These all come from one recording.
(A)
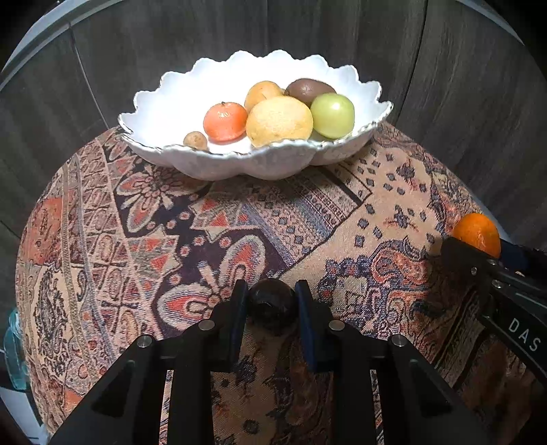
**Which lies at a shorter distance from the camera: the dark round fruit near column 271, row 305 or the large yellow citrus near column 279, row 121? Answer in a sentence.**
Between the large yellow citrus near column 279, row 121 and the dark round fruit near column 271, row 305, the nearer to the camera turns out to be the dark round fruit.

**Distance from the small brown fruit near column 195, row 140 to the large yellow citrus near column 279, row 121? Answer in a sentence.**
The actual distance between the large yellow citrus near column 279, row 121 and the small brown fruit near column 195, row 140 is close to 8 cm.

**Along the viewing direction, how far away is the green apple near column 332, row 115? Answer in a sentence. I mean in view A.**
The green apple near column 332, row 115 is at a depth of 17 cm.

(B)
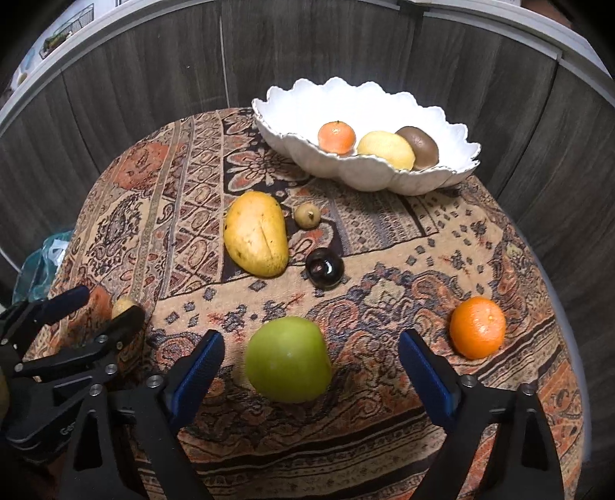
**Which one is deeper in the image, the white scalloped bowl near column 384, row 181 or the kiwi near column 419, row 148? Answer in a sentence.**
Checking the kiwi near column 419, row 148 against the white scalloped bowl near column 384, row 181, the farther from the camera turns out to be the kiwi.

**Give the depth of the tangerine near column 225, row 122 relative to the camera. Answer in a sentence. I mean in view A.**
The camera is separated from the tangerine near column 225, row 122 by 18 cm.

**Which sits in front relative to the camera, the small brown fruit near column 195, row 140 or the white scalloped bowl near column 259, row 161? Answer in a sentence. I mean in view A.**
The small brown fruit near column 195, row 140 and the white scalloped bowl near column 259, row 161 differ in depth, and the closer of them is the white scalloped bowl.

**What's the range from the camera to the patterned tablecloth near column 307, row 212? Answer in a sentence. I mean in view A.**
The estimated depth of the patterned tablecloth near column 307, row 212 from the camera is 17 cm.

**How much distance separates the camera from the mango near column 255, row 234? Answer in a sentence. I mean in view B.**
Seen from the camera, the mango near column 255, row 234 lies at a depth of 17 cm.

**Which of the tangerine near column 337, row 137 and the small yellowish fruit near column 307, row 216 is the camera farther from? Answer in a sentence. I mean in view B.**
When the tangerine near column 337, row 137 and the small yellowish fruit near column 307, row 216 are compared by camera distance, the farther is the tangerine.

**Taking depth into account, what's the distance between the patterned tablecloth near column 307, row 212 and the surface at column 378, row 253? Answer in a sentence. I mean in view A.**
A straight line from the patterned tablecloth near column 307, row 212 to the surface at column 378, row 253 would be 6 cm long.

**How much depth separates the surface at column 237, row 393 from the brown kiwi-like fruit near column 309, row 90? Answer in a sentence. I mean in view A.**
The distance from the camera to the brown kiwi-like fruit near column 309, row 90 minus the distance to the surface at column 237, row 393 comes out to 9 cm.

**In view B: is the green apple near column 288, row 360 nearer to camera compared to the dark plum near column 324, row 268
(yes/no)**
yes

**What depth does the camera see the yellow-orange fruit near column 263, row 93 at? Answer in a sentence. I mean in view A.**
The depth of the yellow-orange fruit near column 263, row 93 is 19 cm.

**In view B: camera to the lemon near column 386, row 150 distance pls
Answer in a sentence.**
The photo places the lemon near column 386, row 150 at a depth of 20 cm.

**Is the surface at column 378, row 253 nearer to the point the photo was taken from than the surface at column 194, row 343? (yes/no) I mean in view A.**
no

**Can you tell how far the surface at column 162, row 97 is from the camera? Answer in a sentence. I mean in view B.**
The surface at column 162, row 97 sits 35 cm from the camera.

